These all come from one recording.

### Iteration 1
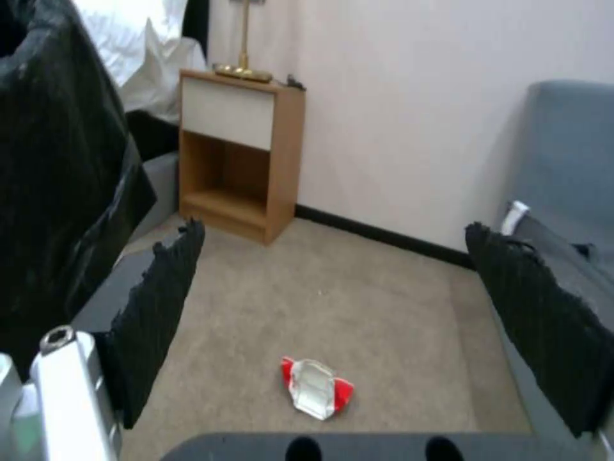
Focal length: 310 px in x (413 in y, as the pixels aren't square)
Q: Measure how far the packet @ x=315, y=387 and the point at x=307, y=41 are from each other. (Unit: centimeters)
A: 108.7
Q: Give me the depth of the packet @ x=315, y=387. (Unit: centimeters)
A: 63.4
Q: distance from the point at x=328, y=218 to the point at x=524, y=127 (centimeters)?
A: 77.7
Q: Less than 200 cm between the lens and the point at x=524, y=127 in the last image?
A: yep

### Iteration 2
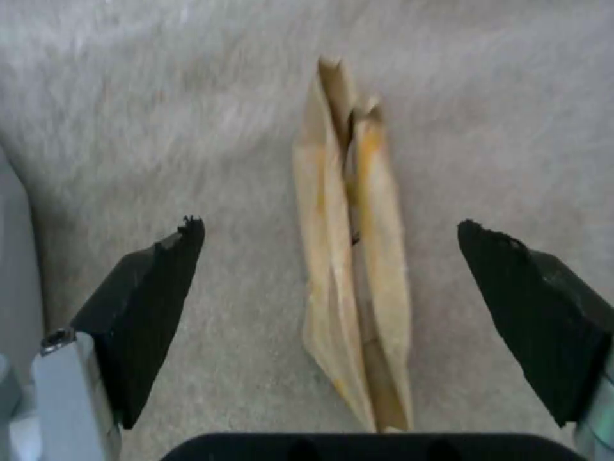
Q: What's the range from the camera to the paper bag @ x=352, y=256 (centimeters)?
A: 22.2

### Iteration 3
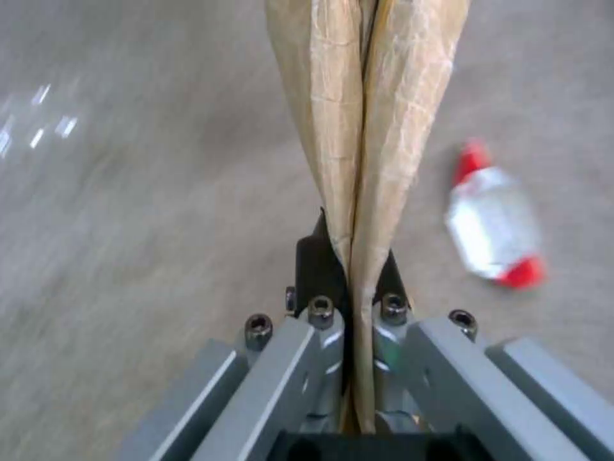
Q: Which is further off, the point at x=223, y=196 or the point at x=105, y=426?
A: point at x=223, y=196
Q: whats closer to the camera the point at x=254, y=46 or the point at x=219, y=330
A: point at x=219, y=330
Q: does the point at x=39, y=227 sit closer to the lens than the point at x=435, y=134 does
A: yep
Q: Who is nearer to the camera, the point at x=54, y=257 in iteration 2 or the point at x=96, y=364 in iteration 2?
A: point at x=96, y=364 in iteration 2
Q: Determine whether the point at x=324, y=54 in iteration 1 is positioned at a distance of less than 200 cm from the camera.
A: yep
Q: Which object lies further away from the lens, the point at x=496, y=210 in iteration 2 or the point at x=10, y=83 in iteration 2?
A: point at x=10, y=83 in iteration 2
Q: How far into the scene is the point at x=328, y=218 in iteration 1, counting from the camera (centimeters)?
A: 142.4
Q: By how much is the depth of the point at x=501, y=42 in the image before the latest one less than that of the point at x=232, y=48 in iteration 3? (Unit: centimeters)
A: 12.3
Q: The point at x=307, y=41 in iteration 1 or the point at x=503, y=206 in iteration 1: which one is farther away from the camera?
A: point at x=307, y=41 in iteration 1
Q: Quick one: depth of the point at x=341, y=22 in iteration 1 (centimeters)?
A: 126.1
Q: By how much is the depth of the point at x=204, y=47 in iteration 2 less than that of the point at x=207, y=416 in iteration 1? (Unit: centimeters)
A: 29.4
